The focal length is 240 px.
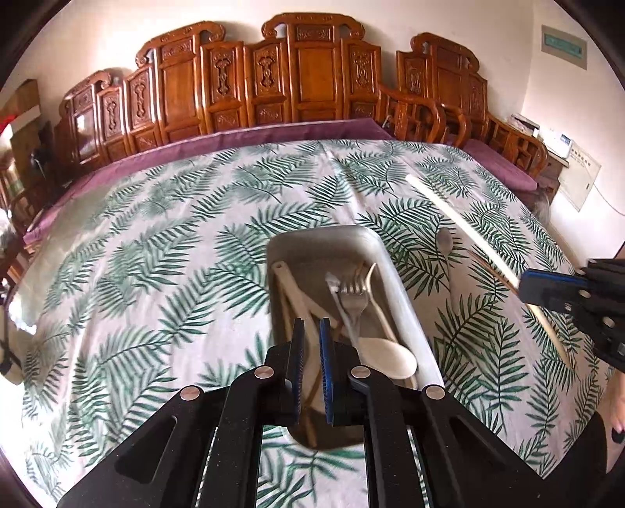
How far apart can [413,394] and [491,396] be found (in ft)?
0.691

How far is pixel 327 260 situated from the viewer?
288mm

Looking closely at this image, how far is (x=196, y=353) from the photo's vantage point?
0.217 metres

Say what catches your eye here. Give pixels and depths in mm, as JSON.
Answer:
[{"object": "fork", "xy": [353, 299], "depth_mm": 238}, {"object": "tray", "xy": [406, 308], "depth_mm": 200}]

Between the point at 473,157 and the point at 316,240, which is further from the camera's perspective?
the point at 473,157

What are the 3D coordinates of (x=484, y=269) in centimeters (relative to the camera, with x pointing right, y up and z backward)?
(25.8, -0.4, -29.2)

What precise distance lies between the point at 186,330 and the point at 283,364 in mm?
194

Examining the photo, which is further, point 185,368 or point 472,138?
point 472,138

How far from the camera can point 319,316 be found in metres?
0.237

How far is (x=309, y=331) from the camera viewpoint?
0.222m

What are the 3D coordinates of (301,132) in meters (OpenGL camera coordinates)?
(-0.047, 0.574, -0.922)

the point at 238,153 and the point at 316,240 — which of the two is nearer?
the point at 316,240

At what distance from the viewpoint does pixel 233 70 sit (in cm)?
84.4

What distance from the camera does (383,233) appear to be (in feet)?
1.096

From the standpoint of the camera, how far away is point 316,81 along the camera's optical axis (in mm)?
940

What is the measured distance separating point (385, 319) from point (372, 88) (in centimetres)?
125.7

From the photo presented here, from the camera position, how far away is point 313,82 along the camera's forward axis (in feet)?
3.085

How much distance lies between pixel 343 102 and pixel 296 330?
126.3 centimetres
